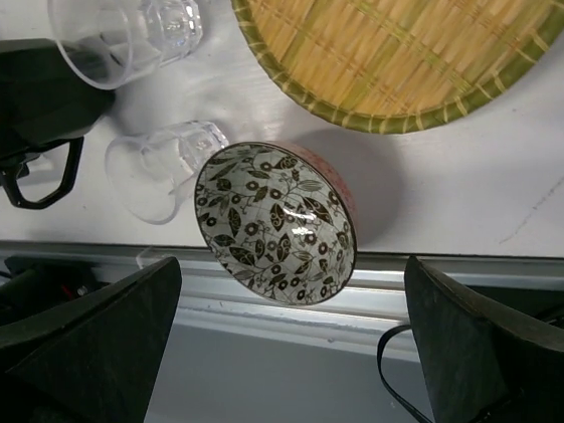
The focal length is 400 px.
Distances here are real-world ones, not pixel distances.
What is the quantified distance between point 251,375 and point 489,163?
34.2 centimetres

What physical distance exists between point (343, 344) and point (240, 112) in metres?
0.216

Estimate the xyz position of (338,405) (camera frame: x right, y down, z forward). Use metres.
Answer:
(0.057, 0.195, 0.389)

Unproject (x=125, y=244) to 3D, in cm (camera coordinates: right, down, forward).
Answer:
(-17.6, 3.8, 45.2)

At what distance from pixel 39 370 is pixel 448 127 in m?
0.219

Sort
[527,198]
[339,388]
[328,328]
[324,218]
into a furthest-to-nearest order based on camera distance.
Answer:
1. [339,388]
2. [328,328]
3. [324,218]
4. [527,198]

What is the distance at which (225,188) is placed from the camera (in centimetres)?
26.9

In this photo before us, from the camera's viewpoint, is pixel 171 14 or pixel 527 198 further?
pixel 171 14

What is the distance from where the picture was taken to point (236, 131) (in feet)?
0.981

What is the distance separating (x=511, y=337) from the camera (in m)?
0.073

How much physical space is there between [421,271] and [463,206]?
13.4 centimetres

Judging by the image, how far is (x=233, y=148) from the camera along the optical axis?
233 millimetres

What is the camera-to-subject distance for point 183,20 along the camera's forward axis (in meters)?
0.273

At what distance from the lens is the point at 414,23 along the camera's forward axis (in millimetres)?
200

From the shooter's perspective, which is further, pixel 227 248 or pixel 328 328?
pixel 328 328

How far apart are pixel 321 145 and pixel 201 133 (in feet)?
0.334

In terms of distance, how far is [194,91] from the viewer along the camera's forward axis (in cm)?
30.2

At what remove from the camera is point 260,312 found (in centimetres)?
38.2

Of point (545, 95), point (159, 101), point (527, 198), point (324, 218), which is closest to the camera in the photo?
point (545, 95)

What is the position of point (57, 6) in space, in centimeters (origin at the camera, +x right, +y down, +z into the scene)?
(-13.0, -11.9, 23.8)

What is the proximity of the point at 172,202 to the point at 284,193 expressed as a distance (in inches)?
5.58

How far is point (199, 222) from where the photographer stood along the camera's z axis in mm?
272
